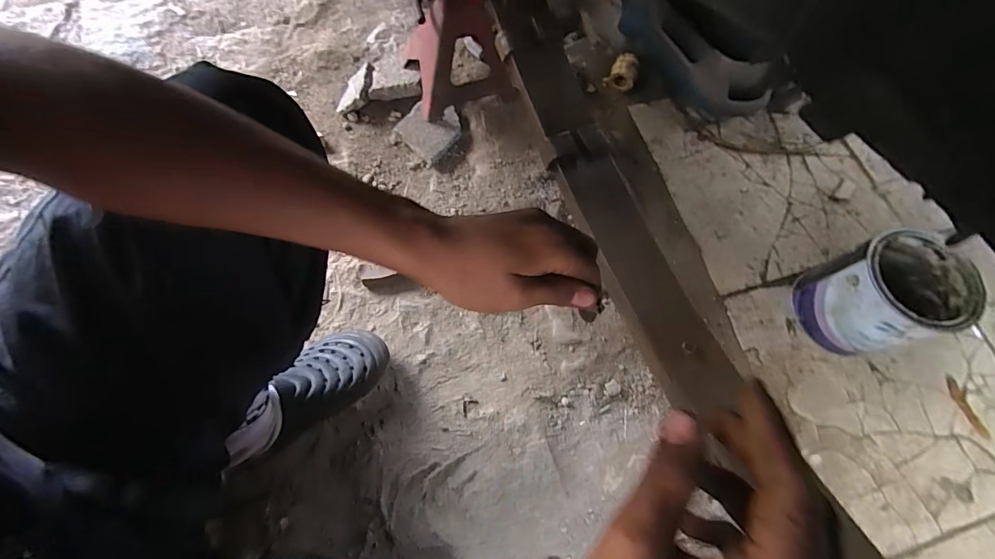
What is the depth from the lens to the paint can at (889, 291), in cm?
62.4
